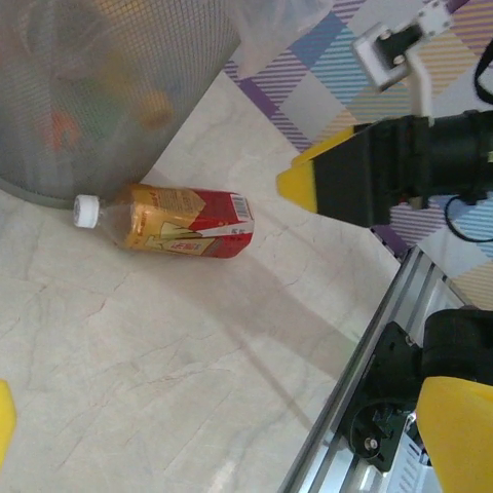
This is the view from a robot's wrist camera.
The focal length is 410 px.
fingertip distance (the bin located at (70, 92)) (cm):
25.9
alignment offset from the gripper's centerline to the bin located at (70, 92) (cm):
10.0 to the left and 4.6 up
